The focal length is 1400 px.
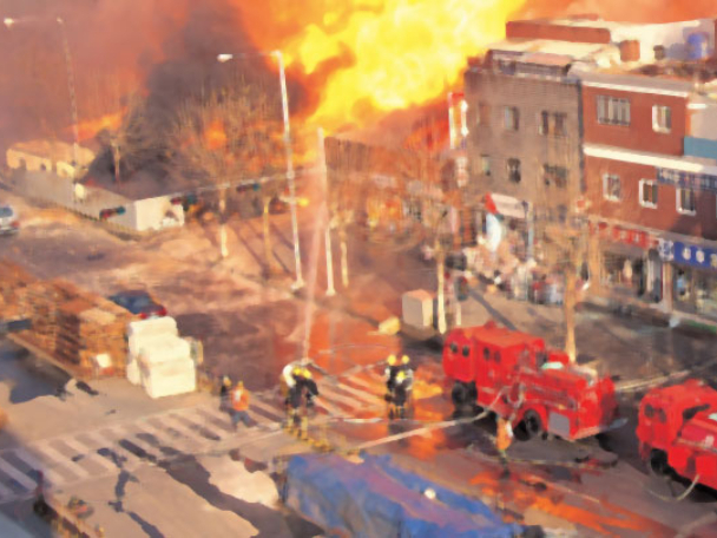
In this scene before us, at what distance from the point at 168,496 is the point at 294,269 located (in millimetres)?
21624

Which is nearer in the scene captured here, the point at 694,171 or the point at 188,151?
the point at 694,171

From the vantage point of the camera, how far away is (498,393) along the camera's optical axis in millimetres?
37098

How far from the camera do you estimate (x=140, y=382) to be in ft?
139

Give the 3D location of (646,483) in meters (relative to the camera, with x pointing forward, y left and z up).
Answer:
(33.23, -6.86, -5.09)

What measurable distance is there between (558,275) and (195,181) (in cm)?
2126

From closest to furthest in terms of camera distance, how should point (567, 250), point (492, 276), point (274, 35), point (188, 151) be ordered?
point (567, 250) < point (492, 276) < point (188, 151) < point (274, 35)

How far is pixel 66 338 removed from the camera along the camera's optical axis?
4438 centimetres

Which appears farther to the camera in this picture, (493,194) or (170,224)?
(170,224)

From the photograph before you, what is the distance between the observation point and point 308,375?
1526 inches

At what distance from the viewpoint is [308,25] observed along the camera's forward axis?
75710 millimetres

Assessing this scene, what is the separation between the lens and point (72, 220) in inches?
2578

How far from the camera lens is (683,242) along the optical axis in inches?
1776

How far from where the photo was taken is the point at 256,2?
7936cm

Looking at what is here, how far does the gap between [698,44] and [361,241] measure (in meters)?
15.7

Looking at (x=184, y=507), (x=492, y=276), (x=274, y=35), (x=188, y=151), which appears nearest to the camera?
(x=184, y=507)

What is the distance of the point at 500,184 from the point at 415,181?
11.4 ft

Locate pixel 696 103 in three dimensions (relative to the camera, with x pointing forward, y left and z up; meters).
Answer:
(44.73, -10.83, 5.31)

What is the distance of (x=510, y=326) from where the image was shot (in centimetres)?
4709

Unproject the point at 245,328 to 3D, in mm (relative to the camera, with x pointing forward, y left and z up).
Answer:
(48469, 3901, -2063)

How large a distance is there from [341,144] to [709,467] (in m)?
28.5

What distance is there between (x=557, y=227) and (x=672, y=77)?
6.95 meters

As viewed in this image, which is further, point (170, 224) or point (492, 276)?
point (170, 224)
